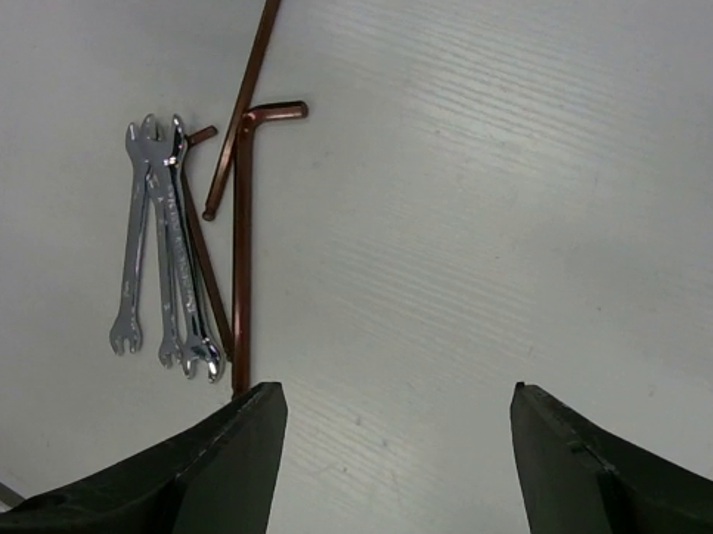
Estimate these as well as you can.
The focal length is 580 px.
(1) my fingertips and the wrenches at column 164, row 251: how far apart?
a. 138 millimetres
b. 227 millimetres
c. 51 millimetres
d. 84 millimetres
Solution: b
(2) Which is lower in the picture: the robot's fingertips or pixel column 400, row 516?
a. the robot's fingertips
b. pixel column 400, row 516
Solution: b
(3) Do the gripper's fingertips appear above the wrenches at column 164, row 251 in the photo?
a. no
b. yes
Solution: a
